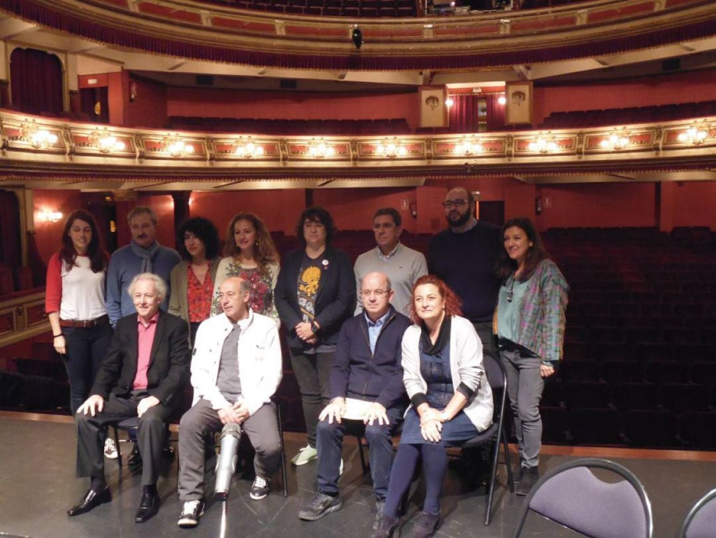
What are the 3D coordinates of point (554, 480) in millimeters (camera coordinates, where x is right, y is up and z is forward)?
(606, -652, 1878)

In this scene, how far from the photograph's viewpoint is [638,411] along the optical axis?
421 cm

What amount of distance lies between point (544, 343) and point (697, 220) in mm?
13026

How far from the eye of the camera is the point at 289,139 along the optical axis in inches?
493

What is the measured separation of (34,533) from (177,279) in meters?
1.37

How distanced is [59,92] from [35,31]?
1.15 m

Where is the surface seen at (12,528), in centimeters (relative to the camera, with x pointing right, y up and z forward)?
(-150, -112, 264)

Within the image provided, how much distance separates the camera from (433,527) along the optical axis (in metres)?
2.51

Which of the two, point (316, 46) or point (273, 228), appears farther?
point (273, 228)

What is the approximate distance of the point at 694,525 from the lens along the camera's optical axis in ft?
5.39

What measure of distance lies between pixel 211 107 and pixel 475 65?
20.3 ft

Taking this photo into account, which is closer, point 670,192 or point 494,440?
point 494,440

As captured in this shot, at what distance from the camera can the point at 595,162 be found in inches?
479

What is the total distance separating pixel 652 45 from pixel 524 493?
1051 centimetres

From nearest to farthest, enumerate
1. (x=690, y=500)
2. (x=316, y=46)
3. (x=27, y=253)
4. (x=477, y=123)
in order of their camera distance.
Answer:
(x=690, y=500) → (x=27, y=253) → (x=316, y=46) → (x=477, y=123)

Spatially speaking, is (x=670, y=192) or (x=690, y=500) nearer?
(x=690, y=500)

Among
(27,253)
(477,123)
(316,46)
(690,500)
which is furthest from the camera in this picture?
(477,123)

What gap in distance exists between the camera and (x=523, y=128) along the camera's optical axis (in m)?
13.7

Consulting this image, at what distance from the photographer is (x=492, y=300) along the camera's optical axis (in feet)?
10.4

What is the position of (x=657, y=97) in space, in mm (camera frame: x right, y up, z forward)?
(6734, 3863, 13711)

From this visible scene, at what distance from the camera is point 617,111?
13422 mm

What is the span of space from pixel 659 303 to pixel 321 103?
10.1 m

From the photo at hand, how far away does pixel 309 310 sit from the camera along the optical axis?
3213 millimetres
